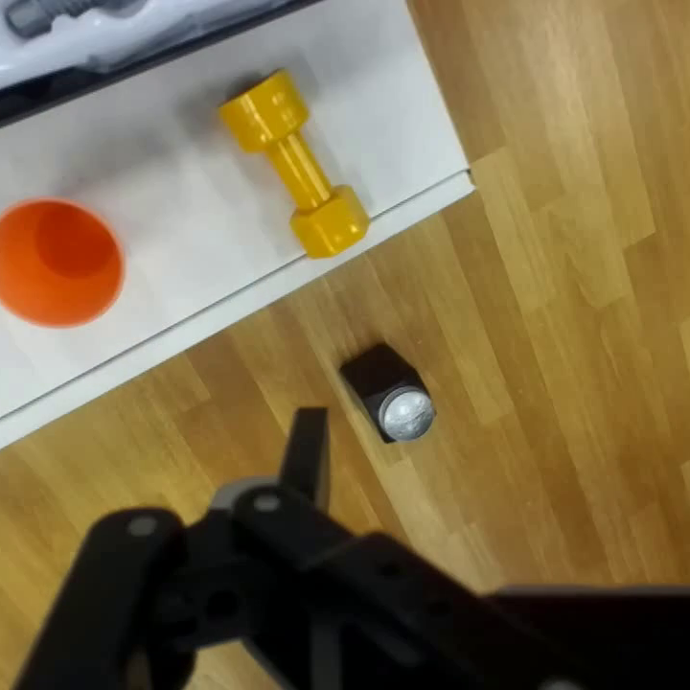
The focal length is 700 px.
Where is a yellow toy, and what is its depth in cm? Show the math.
Pixel: (265, 116)
Opposite edges: (251, 90), (348, 247)
Apparent size = √((348 − 251)² + (247 − 90)²) = 185 px
Physical size ≈ 6.5 cm
Distance from the camera = focal length × physical size ÷ apparent size = 700 × 6.5 ÷ 185 = 24.6 cm
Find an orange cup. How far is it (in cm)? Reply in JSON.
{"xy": [53, 257], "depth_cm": 26.2}
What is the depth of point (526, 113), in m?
0.424
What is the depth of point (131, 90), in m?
0.255
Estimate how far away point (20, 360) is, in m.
0.273
